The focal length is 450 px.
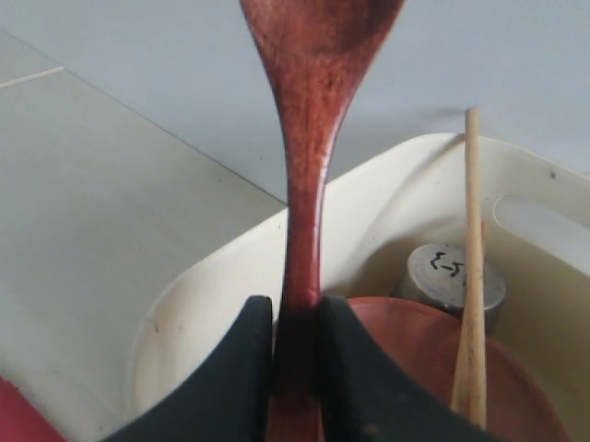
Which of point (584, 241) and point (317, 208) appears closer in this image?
point (317, 208)

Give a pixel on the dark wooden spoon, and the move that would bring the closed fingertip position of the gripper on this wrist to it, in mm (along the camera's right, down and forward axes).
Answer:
(313,137), offset (3, -49, -14)

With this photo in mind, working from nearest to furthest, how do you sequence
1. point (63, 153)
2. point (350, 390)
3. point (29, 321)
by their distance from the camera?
point (350, 390)
point (29, 321)
point (63, 153)

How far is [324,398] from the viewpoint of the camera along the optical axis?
10.4 cm

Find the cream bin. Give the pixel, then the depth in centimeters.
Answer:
(212, 266), 18.0 centimeters

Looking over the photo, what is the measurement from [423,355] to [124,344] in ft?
0.636

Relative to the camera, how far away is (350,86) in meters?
0.107

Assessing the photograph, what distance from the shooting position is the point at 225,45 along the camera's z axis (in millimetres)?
394

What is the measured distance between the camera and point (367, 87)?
0.320 metres

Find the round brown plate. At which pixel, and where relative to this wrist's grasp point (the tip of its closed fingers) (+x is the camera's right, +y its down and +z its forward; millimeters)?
[415,351], offset (61, 42, 113)

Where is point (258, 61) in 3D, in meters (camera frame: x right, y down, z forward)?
(-0.028, -0.118, 0.378)

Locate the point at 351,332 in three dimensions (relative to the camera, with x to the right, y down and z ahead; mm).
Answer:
(12, 27, 95)

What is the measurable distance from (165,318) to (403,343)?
0.129 meters

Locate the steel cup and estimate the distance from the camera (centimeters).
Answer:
(452, 276), 26.5 centimeters

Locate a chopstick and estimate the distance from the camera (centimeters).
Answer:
(473, 276), 21.7 centimeters

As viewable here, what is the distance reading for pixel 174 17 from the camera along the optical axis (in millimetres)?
421

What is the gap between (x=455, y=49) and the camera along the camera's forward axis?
0.269 meters

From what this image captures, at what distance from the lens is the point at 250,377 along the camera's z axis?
79mm

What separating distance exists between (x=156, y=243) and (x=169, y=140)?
16.0cm

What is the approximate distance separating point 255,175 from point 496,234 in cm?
23.1

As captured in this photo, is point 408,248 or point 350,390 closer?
point 350,390

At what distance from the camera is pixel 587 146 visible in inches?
9.75
